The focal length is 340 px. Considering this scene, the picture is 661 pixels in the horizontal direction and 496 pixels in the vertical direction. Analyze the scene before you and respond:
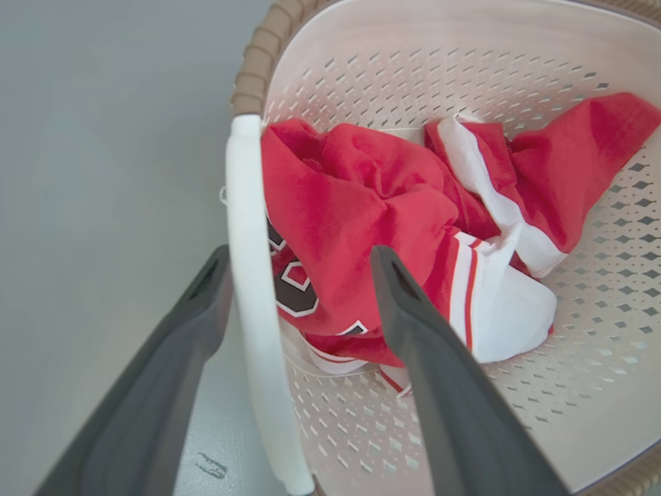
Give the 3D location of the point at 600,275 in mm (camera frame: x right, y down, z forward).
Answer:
(179, 18, 238)

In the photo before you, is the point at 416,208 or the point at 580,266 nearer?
the point at 416,208

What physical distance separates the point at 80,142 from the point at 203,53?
0.383 feet

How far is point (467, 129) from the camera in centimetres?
21.1

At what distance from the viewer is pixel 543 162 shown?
0.675 feet

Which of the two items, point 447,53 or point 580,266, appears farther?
point 580,266

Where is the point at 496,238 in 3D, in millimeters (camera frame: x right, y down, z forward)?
(95, -6, 204)

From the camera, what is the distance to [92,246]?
9.12 inches

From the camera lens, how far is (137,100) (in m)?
0.24

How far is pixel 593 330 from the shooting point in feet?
0.77

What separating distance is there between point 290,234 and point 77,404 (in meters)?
0.23

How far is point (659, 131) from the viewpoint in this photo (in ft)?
0.66

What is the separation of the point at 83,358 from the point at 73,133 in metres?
0.17

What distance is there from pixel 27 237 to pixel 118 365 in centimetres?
11.6

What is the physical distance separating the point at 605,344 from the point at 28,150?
0.42 metres

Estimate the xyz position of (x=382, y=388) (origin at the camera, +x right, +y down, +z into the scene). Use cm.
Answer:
(3.2, 8.7, 21.5)

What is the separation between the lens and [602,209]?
23.4 cm

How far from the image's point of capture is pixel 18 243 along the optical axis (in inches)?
8.59

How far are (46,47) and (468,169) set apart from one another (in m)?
0.32

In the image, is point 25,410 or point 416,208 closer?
point 416,208

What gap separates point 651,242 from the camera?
21.7 cm
